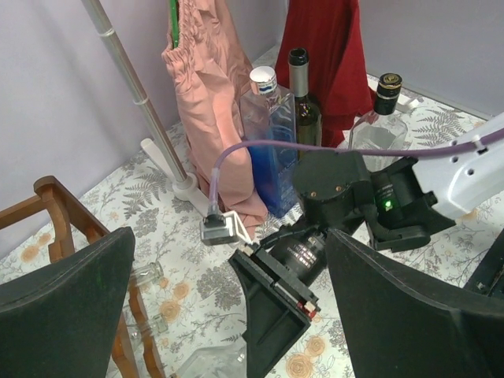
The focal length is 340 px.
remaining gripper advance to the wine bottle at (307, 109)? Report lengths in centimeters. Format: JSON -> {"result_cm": 37.5}
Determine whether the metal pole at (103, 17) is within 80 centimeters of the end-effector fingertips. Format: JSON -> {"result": true}
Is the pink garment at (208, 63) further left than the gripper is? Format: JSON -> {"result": true}
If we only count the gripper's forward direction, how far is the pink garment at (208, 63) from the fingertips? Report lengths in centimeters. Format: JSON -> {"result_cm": 37.2}
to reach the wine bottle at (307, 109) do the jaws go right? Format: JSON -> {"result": true}
